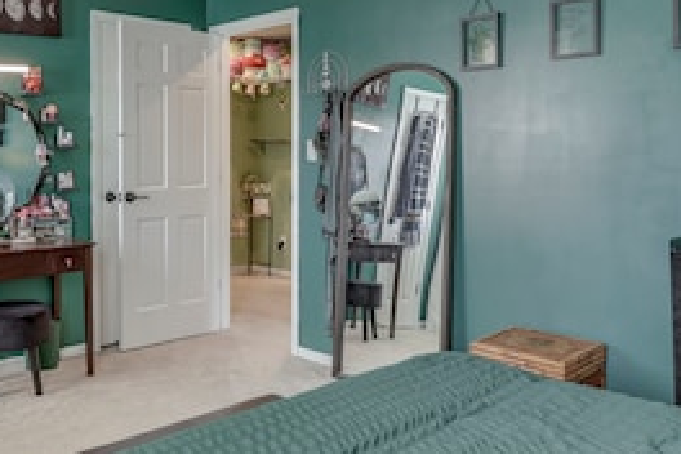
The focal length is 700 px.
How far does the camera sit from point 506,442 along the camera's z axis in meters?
1.64

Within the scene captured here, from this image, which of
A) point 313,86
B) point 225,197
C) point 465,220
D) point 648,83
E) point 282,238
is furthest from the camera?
point 282,238

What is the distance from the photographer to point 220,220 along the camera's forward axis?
500cm

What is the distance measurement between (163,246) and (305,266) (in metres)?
1.04

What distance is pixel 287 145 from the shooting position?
7261 millimetres

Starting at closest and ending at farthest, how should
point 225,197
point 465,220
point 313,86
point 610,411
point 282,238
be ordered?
point 610,411 → point 465,220 → point 313,86 → point 225,197 → point 282,238

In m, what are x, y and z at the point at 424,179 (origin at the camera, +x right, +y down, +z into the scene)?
(0.41, -0.26, 3.62)

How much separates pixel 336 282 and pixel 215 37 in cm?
203

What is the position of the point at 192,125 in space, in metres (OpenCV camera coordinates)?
(-1.06, -0.73, 4.74)

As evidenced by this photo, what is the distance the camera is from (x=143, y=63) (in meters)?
4.43

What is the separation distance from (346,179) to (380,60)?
687mm

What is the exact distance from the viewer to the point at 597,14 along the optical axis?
3024 mm

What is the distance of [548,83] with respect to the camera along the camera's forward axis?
10.5 feet

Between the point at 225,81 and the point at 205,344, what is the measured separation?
1.85 meters

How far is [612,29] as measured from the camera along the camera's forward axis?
3.00 m

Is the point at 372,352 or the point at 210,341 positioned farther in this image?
the point at 210,341

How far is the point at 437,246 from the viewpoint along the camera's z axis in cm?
359

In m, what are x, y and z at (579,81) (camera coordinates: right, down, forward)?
(1.02, -0.65, 3.12)

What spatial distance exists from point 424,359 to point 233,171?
5.36m

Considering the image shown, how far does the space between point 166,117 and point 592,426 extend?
11.7 feet

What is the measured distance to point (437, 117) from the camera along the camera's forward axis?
3592 mm

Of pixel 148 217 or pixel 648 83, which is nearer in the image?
pixel 648 83

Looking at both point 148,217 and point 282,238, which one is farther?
point 282,238
